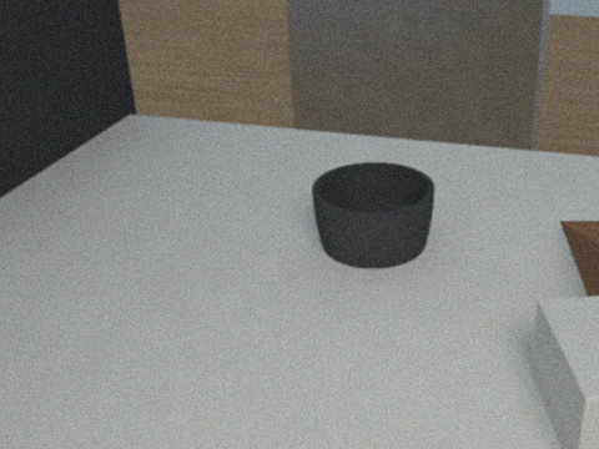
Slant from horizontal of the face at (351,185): 86°
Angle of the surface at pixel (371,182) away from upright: 4°
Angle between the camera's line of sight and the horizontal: 28°
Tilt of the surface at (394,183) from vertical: 4°
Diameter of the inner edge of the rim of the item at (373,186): 0.079 metres
